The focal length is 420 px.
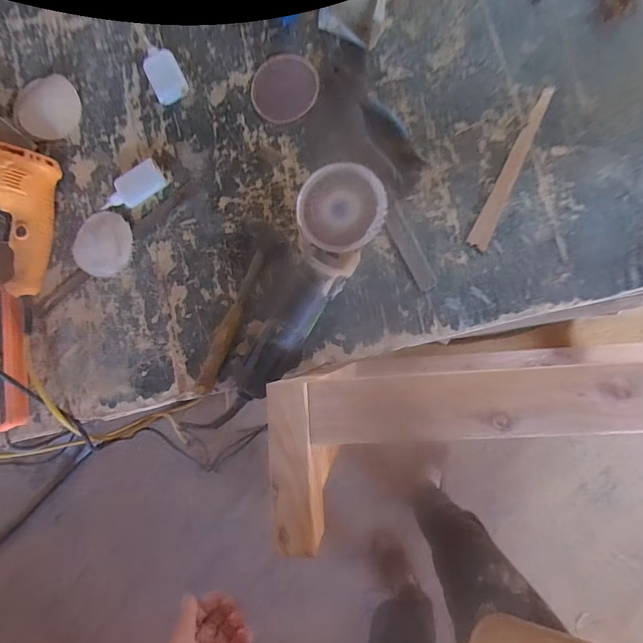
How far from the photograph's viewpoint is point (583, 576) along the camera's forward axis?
1.074 m

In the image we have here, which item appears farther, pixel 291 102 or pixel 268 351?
pixel 291 102

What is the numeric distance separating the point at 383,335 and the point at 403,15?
0.431 metres

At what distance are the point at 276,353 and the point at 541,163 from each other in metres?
0.402

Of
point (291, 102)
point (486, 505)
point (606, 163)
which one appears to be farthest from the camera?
point (486, 505)

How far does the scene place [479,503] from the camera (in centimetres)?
108.7

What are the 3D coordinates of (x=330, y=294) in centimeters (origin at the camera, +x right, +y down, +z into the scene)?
(1.1, -3.2, 50.8)

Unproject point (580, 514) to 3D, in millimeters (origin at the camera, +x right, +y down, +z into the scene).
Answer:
(675, 503, 1089)

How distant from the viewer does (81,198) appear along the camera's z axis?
0.614 metres

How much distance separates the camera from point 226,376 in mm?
557

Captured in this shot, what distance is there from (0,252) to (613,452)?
55.38 inches

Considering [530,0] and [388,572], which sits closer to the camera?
[530,0]

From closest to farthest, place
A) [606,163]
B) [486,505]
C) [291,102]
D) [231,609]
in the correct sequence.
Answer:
[231,609] → [606,163] → [291,102] → [486,505]

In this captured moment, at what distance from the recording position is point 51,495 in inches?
51.47

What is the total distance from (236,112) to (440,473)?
3.189ft

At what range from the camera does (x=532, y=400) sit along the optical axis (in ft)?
1.159

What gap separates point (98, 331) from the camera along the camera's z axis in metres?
0.596

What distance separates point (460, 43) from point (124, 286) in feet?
1.840

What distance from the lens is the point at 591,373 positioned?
346 millimetres

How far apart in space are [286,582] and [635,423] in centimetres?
116.8

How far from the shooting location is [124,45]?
619mm

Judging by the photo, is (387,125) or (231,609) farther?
(387,125)

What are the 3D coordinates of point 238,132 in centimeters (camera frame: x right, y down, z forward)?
(-11.6, -26.5, 58.6)
